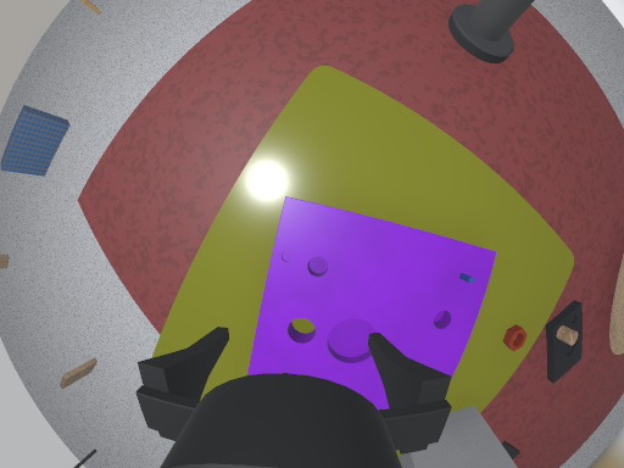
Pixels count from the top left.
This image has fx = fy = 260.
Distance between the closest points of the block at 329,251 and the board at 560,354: 13.9 cm
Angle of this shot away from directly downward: 6°
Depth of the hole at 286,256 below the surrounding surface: 0.3 cm
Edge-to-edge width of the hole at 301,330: 2.6 cm
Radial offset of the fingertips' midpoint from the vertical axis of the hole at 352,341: 5.1 cm
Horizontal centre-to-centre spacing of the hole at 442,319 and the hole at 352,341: 8.6 cm
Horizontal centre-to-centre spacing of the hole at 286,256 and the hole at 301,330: 6.9 cm
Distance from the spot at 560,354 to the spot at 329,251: 34.3 cm
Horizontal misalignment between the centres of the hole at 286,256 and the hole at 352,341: 9.7 cm
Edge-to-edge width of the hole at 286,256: 1.0 cm
